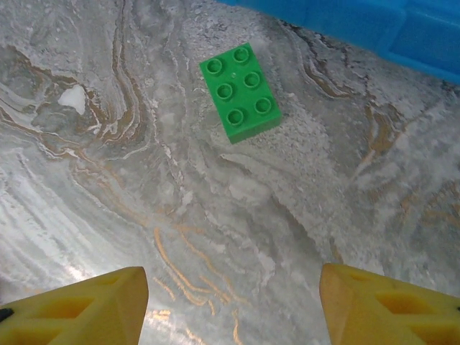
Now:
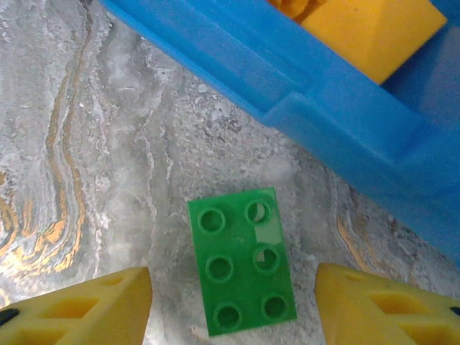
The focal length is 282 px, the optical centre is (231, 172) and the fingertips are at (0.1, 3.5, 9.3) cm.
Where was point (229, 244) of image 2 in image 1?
[227, 77]
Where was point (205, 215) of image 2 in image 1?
[209, 63]
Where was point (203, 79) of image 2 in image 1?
[197, 4]
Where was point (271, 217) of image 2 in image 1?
[250, 58]
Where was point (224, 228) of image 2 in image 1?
[223, 70]
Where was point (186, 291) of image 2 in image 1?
[213, 133]
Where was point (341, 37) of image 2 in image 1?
out of view
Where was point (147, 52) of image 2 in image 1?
[160, 0]
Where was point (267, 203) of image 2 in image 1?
[246, 49]
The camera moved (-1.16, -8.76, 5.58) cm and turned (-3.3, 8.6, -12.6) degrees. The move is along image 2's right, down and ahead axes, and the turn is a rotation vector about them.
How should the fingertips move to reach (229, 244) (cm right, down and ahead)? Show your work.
Same point in image 1: (227, 77)
Lens distortion: small
Corrected for the turn = (227, 77) rotated by (3.3, -8.6, 12.6) degrees = (207, 55)
Disparity in y = 55 - 244 = -189 px
Pixels from centre = 55 - 172 = -117 px
Depth = (focal length * move down - pixels from centre * move ahead) / disparity = (282 * (-8.76) - (-117) * 5.58) / (-189) = (-2470.32 - (-652.86)) / (-189) = -1817.46 / (-189) = 9.6 cm
Right of the camera = (x - centre x) * depth / focal length = (229 - 231) * 9.6 / 282 = -0.1 cm
Down from the camera = (y - centre y) * depth / focal length = (244 - 172) * 9.6 / 282 = 2.5 cm
From the fingertips = (right, down, depth) - fingertips = (-0.1, 2.5, 9.6) - (0.1, 3.5, 9.3) = (-0.2, -1.0, 0.3) cm
Between the fingers? maybe
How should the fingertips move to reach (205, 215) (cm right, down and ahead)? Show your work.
Same point in image 1: (209, 63)
Lens distortion: small
Corrected for the turn = (209, 63) rotated by (3.3, -8.6, 12.6) degrees = (192, 35)
Disparity in y = 35 - 215 = -180 px
Pixels from centre = 35 - 172 = -137 px
Depth = (focal length * move down - pixels from centre * move ahead) / disparity = (282 * (-8.76) - (-137) * 5.58) / (-180) = (-2470.32 - (-764.46)) / (-180) = -1705.86 / (-180) = 9.5 cm
Right of the camera = (x - centre x) * depth / focal length = (205 - 231) * 9.5 / 282 = -0.9 cm
Down from the camera = (y - centre y) * depth / focal length = (215 - 172) * 9.5 / 282 = 1.4 cm
From the fingertips = (right, down, depth) - fingertips = (-0.9, 1.4, 9.5) - (0.1, 3.5, 9.3) = (-1.0, -2.1, 0.2) cm
Between the fingers? no
